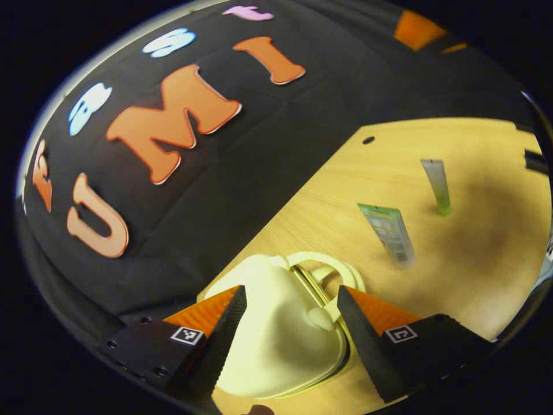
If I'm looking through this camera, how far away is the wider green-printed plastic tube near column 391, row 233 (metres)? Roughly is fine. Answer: 0.19
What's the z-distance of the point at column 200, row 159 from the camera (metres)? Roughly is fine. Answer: 0.53
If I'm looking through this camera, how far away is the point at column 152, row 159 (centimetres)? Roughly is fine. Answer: 46
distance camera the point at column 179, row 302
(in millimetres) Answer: 666
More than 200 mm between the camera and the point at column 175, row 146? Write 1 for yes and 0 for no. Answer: 1
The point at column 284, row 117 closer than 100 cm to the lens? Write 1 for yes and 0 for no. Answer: 1
